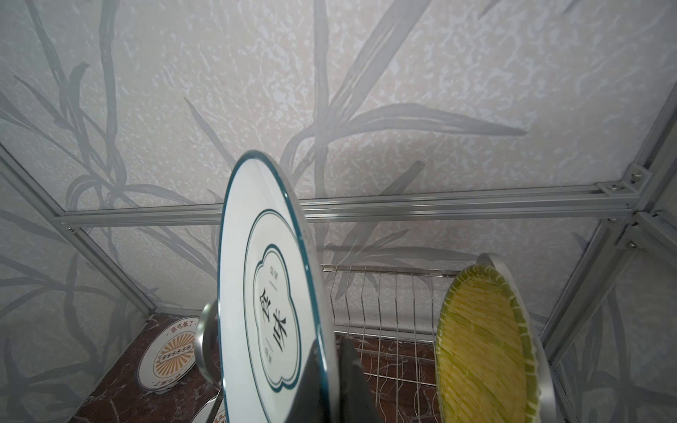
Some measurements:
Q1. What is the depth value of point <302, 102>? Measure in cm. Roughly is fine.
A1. 36 cm

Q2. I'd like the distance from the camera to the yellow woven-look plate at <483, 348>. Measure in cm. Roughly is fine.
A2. 24 cm

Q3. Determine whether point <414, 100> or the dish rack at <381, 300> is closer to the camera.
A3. point <414, 100>

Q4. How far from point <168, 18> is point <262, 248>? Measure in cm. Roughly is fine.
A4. 38 cm

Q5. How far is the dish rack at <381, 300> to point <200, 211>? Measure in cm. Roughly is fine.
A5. 47 cm

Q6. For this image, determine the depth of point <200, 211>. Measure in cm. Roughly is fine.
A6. 52 cm

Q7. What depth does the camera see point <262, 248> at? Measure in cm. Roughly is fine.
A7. 17 cm

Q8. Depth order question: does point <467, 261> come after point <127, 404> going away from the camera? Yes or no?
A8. no

